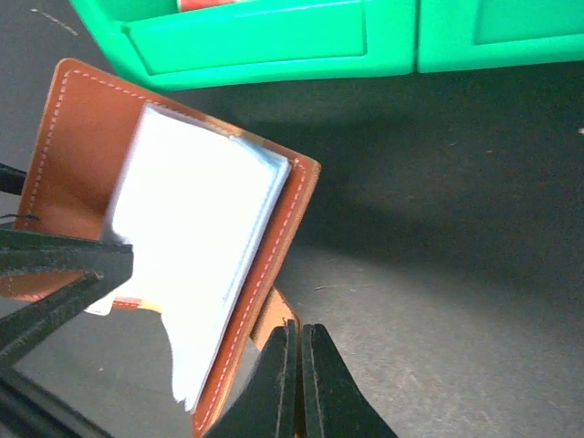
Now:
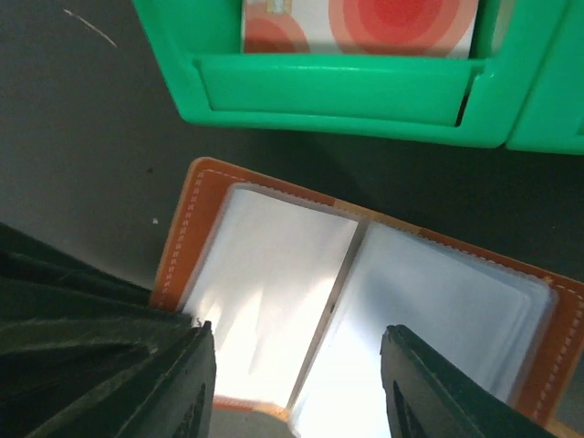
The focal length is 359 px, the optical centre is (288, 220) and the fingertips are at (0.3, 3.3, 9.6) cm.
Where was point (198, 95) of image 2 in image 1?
[134, 62]
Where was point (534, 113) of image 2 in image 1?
[428, 28]
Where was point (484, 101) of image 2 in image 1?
[376, 22]
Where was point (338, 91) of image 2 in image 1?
[257, 37]
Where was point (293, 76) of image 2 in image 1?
[213, 27]
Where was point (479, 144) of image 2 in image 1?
[392, 71]
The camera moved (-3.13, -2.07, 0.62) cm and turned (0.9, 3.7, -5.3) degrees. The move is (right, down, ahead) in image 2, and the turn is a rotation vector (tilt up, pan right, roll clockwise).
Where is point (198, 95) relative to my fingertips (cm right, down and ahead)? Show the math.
Same point in image 1: (134, 62)
Lens distortion: small
Without the rotation = (134, 62) rotated by (-0.9, -3.7, 5.3) degrees = (123, 49)
Shift in x = 123 - 198 = -75 px
Pixels from centre = 123 - 288 = -165 px
Depth = (focal length × move right - pixels from centre × move ahead) / shift = (359 × (-3.13) - (-165) × 0.62) / (-75) = (-1123.67 - (-102.3)) / (-75) = -1021.37 / (-75) = 13.6 cm
Right of the camera = (x - centre x) × depth / focal length = (198 - 288) × 13.6 / 359 = -3.4 cm
Down from the camera = (y - centre y) × depth / focal length = (95 - 220) × 13.6 / 359 = -4.7 cm
Offset = (right, down, depth) - fingertips = (-3.4, -4.7, 13.6) - (0.3, 3.3, 9.6) = (-3.7, -8.0, 4.0) cm
Would the fingertips close on that exact spot? no
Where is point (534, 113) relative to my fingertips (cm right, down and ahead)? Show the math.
Same point in image 1: (428, 28)
Lens distortion: small
Without the rotation = (428, 28) rotated by (-0.9, -3.7, 5.3) degrees = (417, 52)
Shift in x = 417 - 534 = -117 px
Pixels from centre = 417 - 288 = 129 px
Depth = (focal length × move right - pixels from centre × move ahead) / shift = (359 × (-3.13) - 129 × 0.62) / (-117) = (-1123.67 - 79.98) / (-117) = -1203.65 / (-117) = 10.3 cm
Right of the camera = (x - centre x) × depth / focal length = (534 - 288) × 10.3 / 359 = 7.1 cm
Down from the camera = (y - centre y) × depth / focal length = (113 - 220) × 10.3 / 359 = -3.1 cm
Offset = (right, down, depth) - fingertips = (7.1, -3.1, 10.3) - (0.3, 3.3, 9.6) = (6.8, -6.4, 0.7) cm
Would the fingertips close on that exact spot? no
